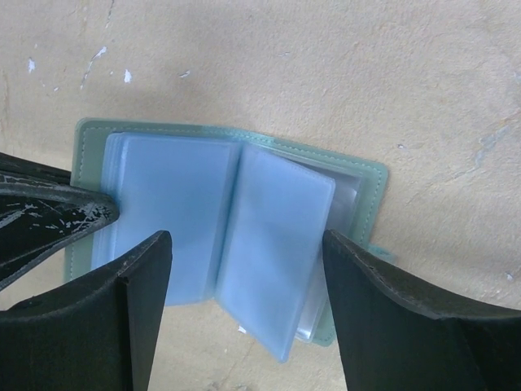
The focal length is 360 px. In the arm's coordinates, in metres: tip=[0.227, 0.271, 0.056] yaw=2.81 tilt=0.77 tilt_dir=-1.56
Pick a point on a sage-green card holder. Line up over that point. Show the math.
Sage-green card holder: at (359, 175)
Spot straight below the gripper: (262, 224)
Offset right in the image ≈ 0.043 m
Offset up in the image ≈ 0.023 m
Image right, in the arm's axes = (cos(yaw), sin(yaw)) = (cos(2.81), sin(2.81)) = (-0.946, 0.326)
Image up, in the arm's axes = (-sin(yaw), cos(yaw)) = (-0.326, -0.946)
Move = offset right × image right + offset up × image up = 0.043 × (-0.946, 0.326) + 0.023 × (-0.326, -0.946) = (-0.048, -0.008) m
Goal = tip + move = (0.227, 0.271) + (-0.048, -0.008) = (0.179, 0.263) m
Length of the move = √((-0.048)² + (-0.008)²) = 0.049 m
Lined up to begin with (within 0.02 m)? 0.049 ≥ 0.02, so no
